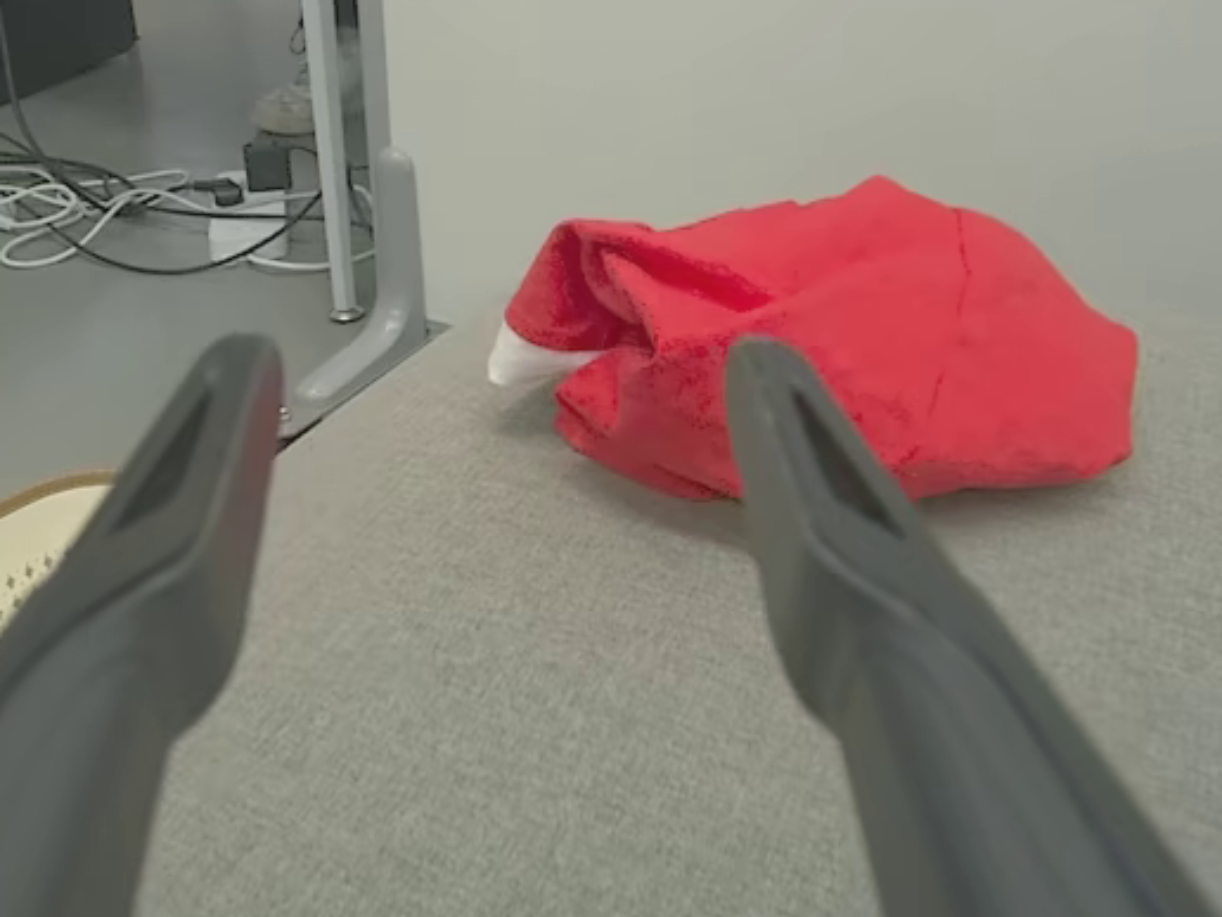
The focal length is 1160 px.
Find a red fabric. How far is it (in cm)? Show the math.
Pixel: (891, 283)
Edge pixels: (524, 337), (1133, 337)
Apparent size = 1133 - 524 = 609 px
Physical size ≈ 19.2 cm
Depth = focal length · physical size / apparent size = 1160 · 19.2 / 609 = 36.6 cm
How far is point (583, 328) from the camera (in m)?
0.37
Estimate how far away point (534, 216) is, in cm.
100.6
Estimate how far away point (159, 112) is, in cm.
197.9
